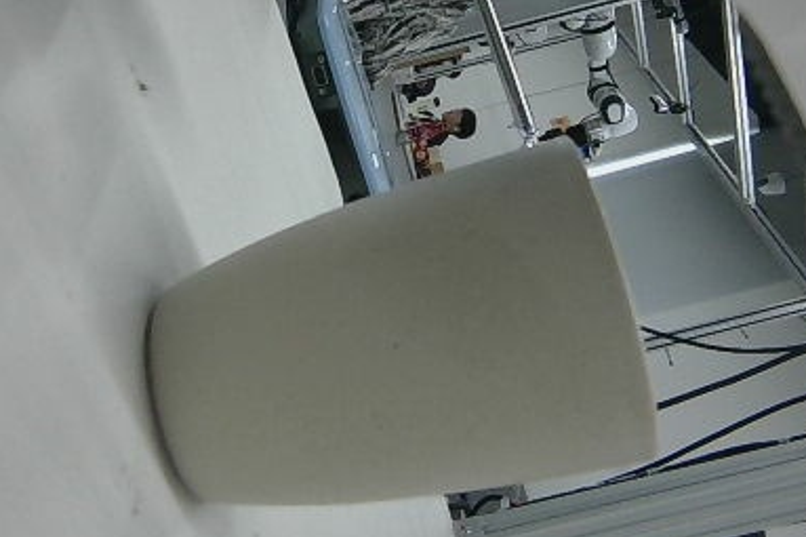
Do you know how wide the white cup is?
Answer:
6.7 cm.
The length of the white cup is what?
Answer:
10.8 cm.
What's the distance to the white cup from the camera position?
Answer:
20.2 cm.
